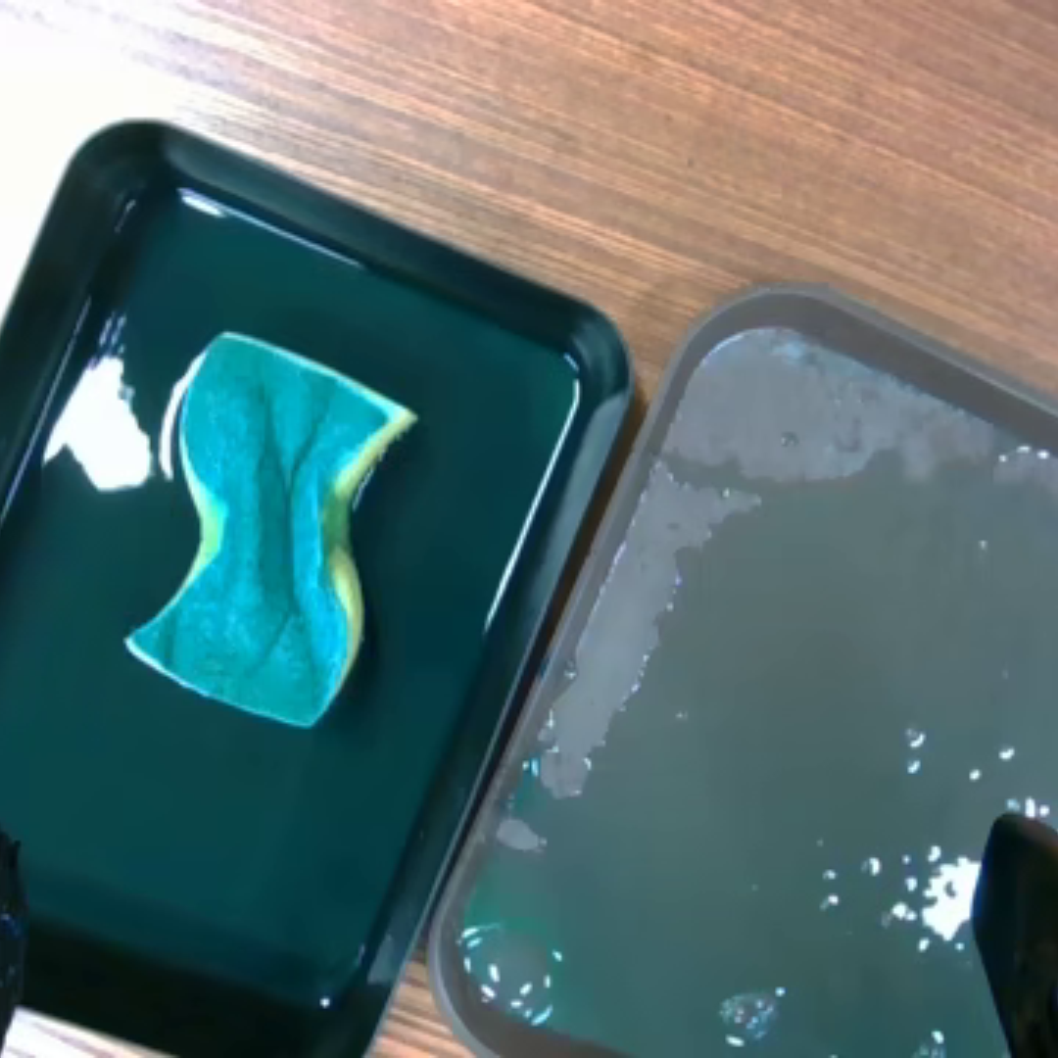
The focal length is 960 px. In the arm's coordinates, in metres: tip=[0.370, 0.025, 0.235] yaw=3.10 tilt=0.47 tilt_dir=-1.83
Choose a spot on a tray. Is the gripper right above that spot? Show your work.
Tray: pixel (236, 836)
Where the gripper would land: (418, 625)
Offset right in the picture ≈ -0.063 m
Offset up in the picture ≈ -0.075 m
Picture right, in the arm's axes = (cos(yaw), sin(yaw)) = (cos(3.10), sin(3.10)) = (-0.999, 0.042)
Picture up, in the arm's axes = (-sin(yaw), cos(yaw)) = (-0.042, -0.999)
Move = offset right × picture right + offset up × picture up = -0.063 × (-0.999, 0.042) + (-0.075) × (-0.042, -0.999) = (0.066, 0.072) m
Goal = tip + move = (0.370, 0.025) + (0.066, 0.072) = (0.436, 0.097) m
Distance to move = √(0.066² + 0.072²) = 0.098 m
Lined up (within 0.02 m)? 0.098 ≥ 0.02, so no
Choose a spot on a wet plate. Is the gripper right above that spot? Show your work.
Wet plate: pixel (933, 618)
Where the gripper would land: (418, 625)
Offset right in the picture ≈ 0.194 m
Offset up in the picture ≈ 0.002 m
Picture right, in the arm's axes = (cos(yaw), sin(yaw)) = (cos(3.10), sin(3.10)) = (-0.999, 0.042)
Picture up, in the arm's axes = (-sin(yaw), cos(yaw)) = (-0.042, -0.999)
Move = offset right × picture right + offset up × picture up = 0.194 × (-0.999, 0.042) + 0.002 × (-0.042, -0.999) = (-0.194, 0.006) m
Goal = tip + move = (0.370, 0.025) + (-0.194, 0.006) = (0.176, 0.031) m
Distance to move = √((-0.194)² + 0.006²) = 0.194 m
Lined up (within 0.02 m)? 0.194 ≥ 0.02, so no
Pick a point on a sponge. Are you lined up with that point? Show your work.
Sponge: pixel (280, 430)
Where the gripper would land: (418, 625)
Offset right in the picture ≈ -0.046 m
Offset up in the picture ≈ 0.064 m
Picture right, in the arm's axes = (cos(yaw), sin(yaw)) = (cos(3.10), sin(3.10)) = (-0.999, 0.042)
Picture up, in the arm's axes = (-sin(yaw), cos(yaw)) = (-0.042, -0.999)
Move = offset right × picture right + offset up × picture up = -0.046 × (-0.999, 0.042) + 0.064 × (-0.042, -0.999) = (0.043, -0.066) m
Goal = tip + move = (0.370, 0.025) + (0.043, -0.066) = (0.413, -0.041) m
Distance to move = √(0.043² + (-0.066)²) = 0.079 m
Lined up (within 0.02 m)? 0.079 ≥ 0.02, so no
